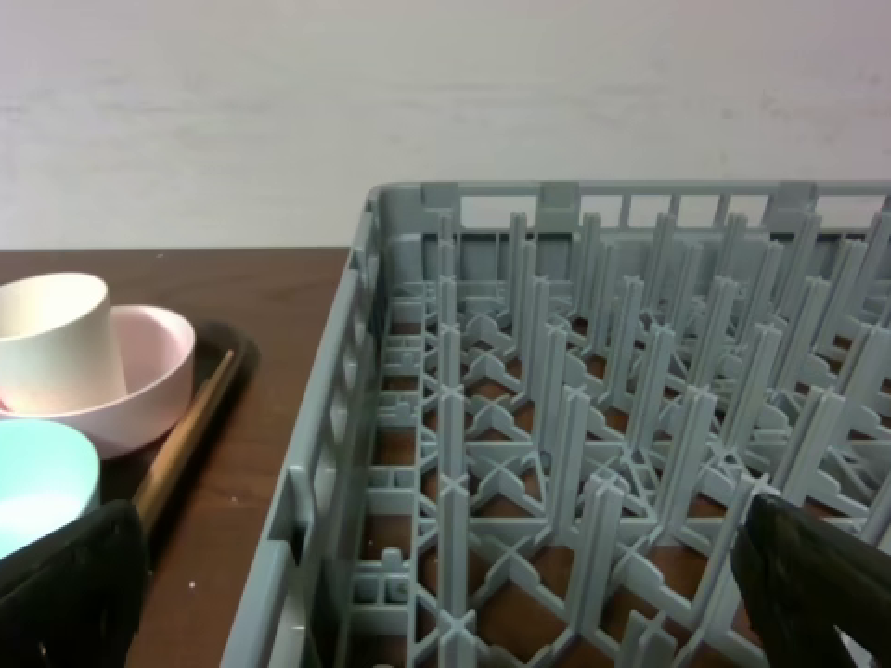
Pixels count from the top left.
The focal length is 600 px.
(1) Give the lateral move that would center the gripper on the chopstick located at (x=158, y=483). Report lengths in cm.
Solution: 14.2 centimetres to the left, roughly.
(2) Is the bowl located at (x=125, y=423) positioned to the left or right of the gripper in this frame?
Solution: Hmm, left.
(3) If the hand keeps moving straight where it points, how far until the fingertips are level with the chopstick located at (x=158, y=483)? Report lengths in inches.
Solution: Around 7.0 inches forward.
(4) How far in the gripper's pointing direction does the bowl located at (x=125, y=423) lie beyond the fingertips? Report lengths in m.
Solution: About 0.204 metres along the axis.
